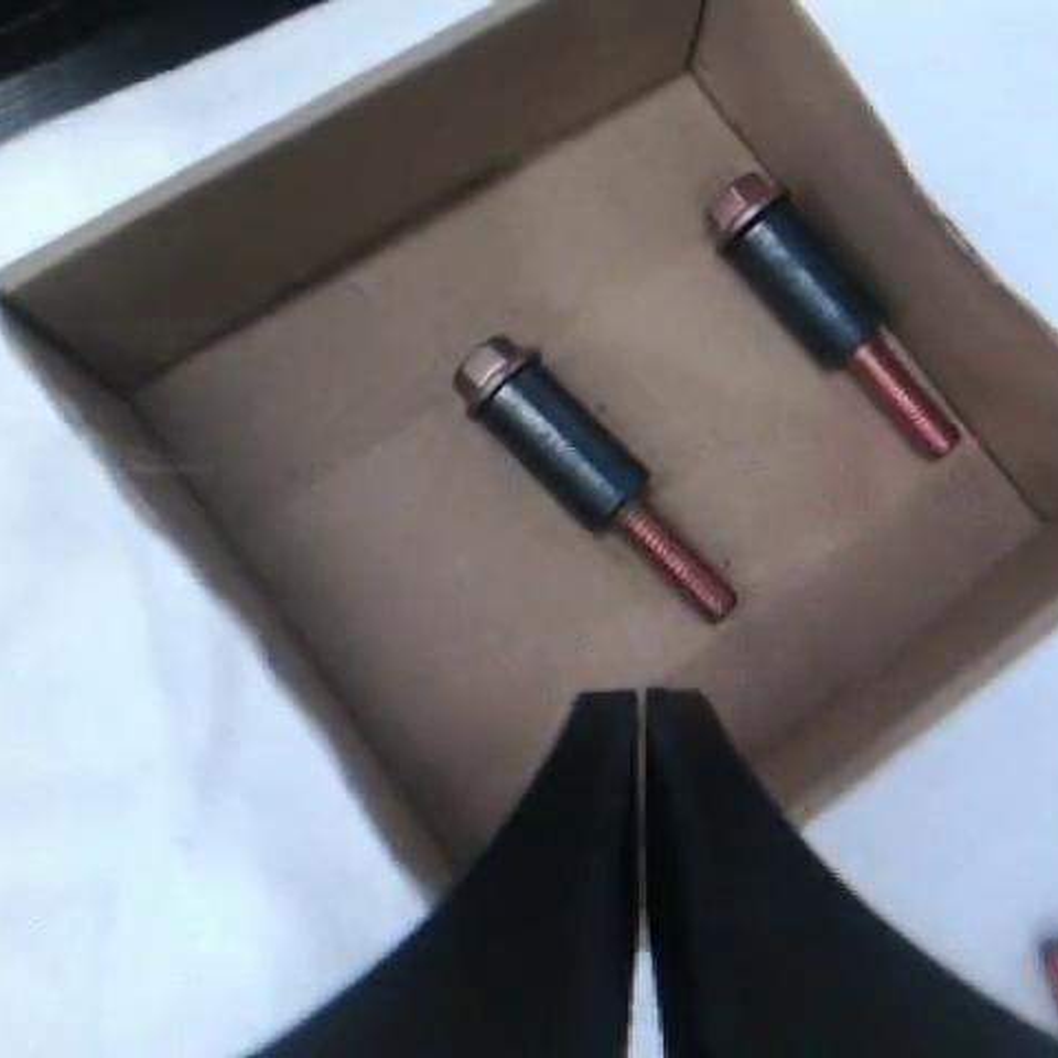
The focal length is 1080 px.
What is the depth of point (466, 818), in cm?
20.1
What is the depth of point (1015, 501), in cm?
22.3
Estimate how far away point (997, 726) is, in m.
0.22
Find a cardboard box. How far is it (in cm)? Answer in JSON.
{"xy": [258, 329], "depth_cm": 21.3}
